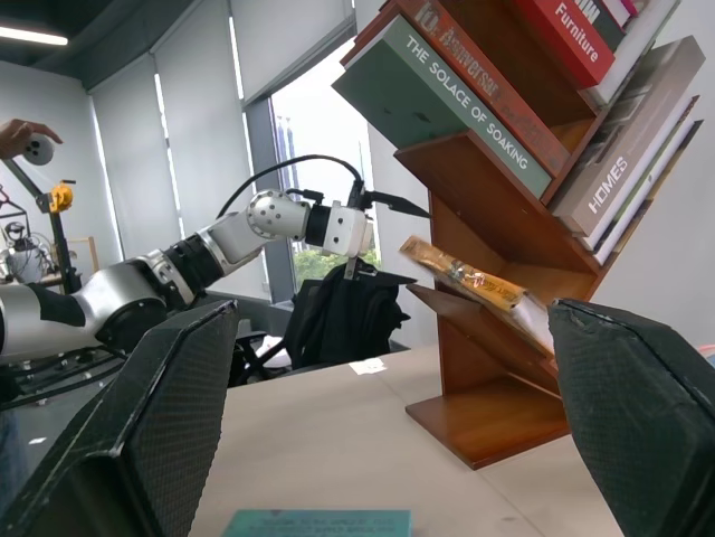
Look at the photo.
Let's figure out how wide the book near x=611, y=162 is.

Maybe 6 cm.

